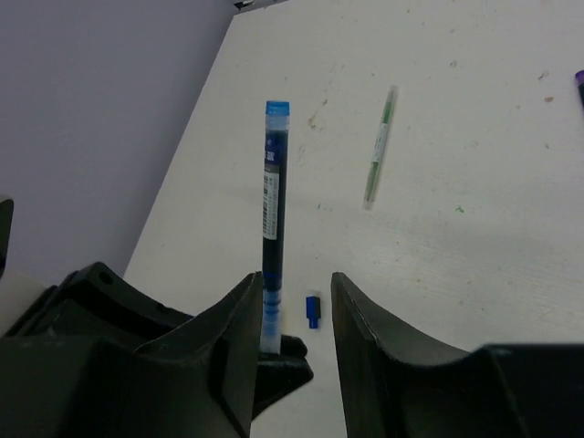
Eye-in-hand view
**i need the depth for the spot at x=168, y=29**
0.654 m

**Does the spot at x=267, y=207 sit beyond the 0.1 m mark from the camera?**
yes

**In this picture, how far from the camera is the spot at x=559, y=72?**
0.324 m

